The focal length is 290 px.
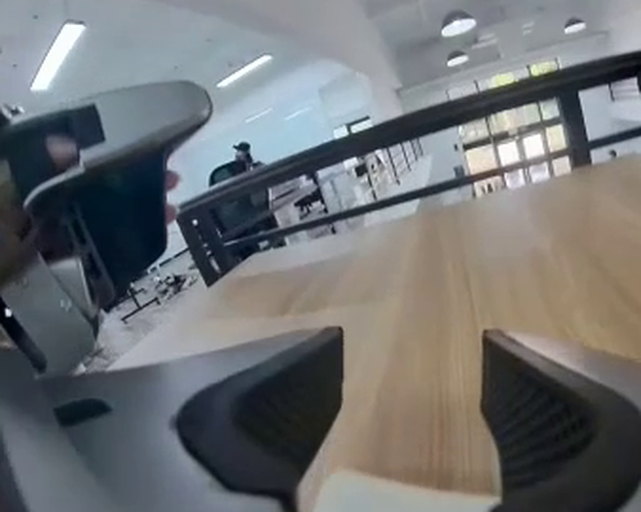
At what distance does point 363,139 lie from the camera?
78.8cm

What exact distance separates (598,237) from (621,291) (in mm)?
129

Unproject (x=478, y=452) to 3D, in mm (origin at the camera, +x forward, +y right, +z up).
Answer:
(173, 101, -149)

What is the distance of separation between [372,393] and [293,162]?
0.79m

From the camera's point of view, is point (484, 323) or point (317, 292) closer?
point (484, 323)

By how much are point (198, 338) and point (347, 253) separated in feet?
1.20

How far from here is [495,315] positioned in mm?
279

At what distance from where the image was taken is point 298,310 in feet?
1.71

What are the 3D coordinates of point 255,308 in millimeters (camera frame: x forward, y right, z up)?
(608, -133, -105)

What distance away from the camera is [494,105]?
58.3 cm

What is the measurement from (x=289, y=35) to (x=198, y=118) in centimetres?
285.6

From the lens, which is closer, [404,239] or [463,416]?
[463,416]

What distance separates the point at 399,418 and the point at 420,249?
355mm

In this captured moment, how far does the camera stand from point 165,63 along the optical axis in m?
4.38

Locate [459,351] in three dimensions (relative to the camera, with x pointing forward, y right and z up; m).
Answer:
(0.266, 0.134, -0.103)

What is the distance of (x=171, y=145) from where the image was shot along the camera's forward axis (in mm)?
146

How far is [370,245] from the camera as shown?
0.67 metres

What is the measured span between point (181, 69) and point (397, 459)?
640.7cm

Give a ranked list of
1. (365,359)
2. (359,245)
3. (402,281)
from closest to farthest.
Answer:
(365,359)
(402,281)
(359,245)

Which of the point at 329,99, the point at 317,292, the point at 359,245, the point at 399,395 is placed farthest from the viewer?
the point at 329,99

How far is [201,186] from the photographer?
22.851ft

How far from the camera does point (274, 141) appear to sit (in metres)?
5.81

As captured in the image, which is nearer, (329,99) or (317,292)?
(317,292)
